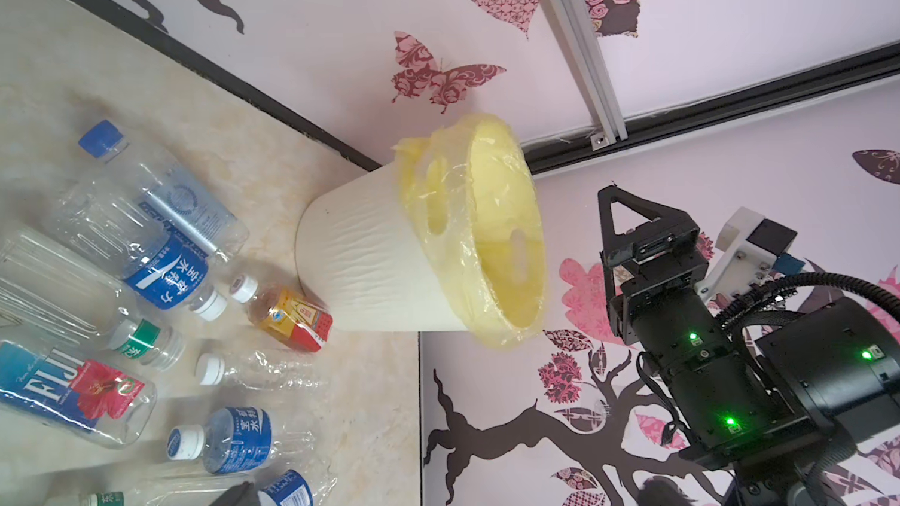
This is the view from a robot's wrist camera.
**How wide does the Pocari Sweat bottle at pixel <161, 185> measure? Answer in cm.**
5.5 cm.

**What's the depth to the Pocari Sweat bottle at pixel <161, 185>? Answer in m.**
0.395 m.

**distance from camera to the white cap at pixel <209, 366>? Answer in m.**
0.436 m.

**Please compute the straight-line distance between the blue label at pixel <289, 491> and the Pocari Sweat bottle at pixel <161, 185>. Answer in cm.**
34.7 cm.

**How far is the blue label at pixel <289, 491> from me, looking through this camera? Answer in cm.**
47.8 cm.

